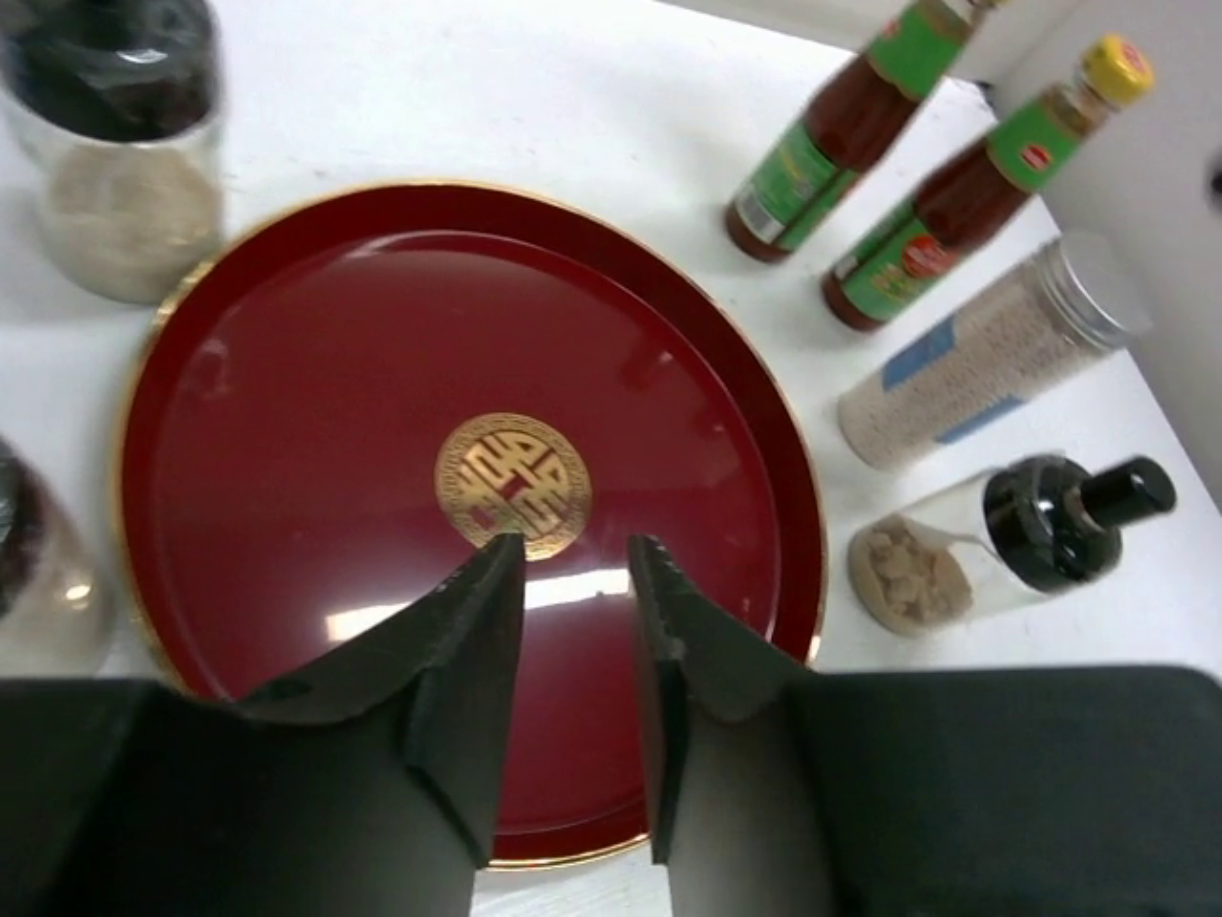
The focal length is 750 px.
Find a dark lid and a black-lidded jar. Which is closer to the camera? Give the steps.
Dark lid: pixel (121, 71), depth ≈ 21.5 cm
Black-lidded jar: pixel (1024, 533), depth ≈ 30.9 cm
Compare the depths: 21.5 < 30.9
Closer to the camera: dark lid
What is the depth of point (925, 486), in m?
0.446
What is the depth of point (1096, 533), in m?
0.306
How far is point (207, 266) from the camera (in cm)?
28.7
